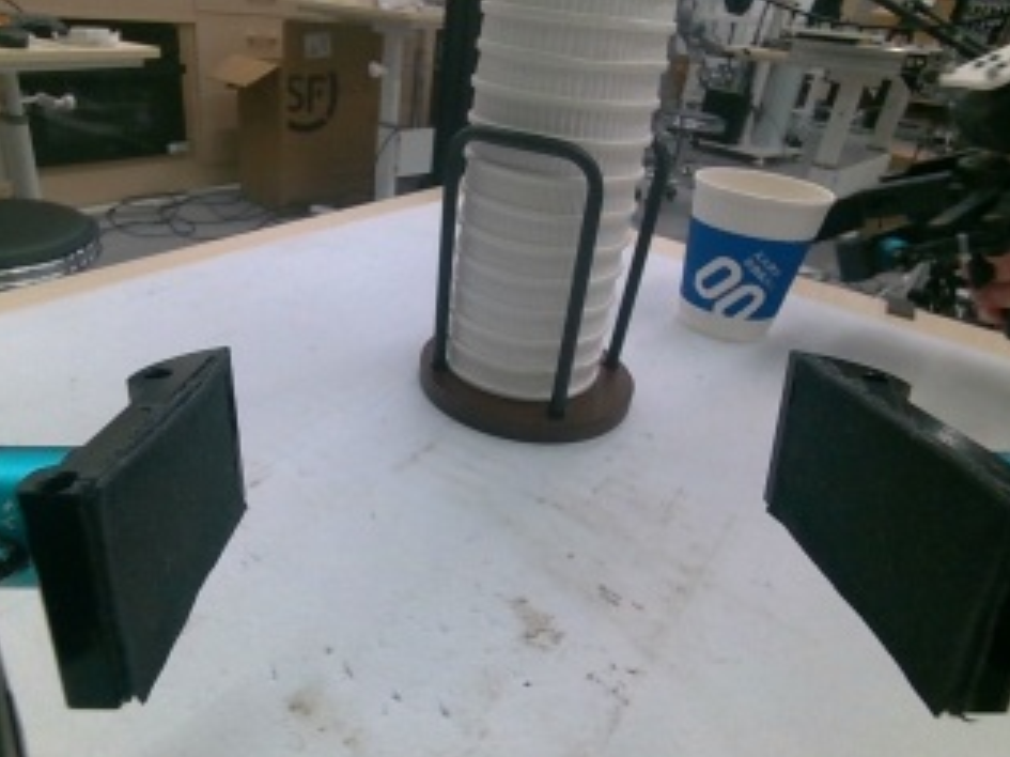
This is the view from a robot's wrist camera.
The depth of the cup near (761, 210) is 38.6 centimetres.
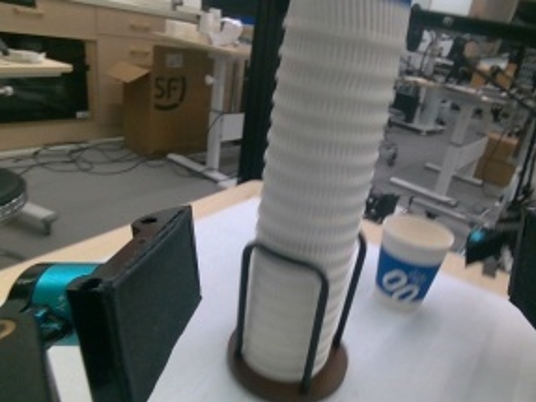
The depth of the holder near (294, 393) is 32.0 centimetres.
